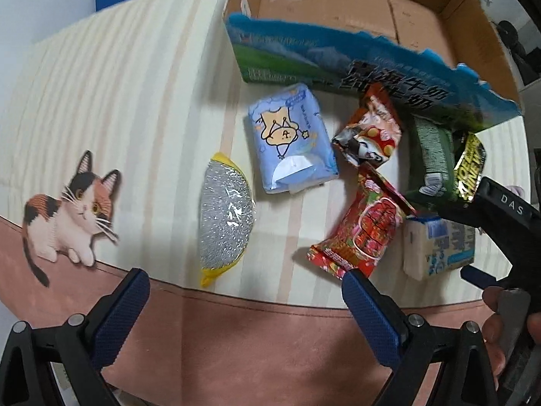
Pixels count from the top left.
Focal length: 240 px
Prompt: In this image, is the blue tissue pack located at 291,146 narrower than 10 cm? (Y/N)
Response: Y.

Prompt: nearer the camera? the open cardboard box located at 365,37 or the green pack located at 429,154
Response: open cardboard box

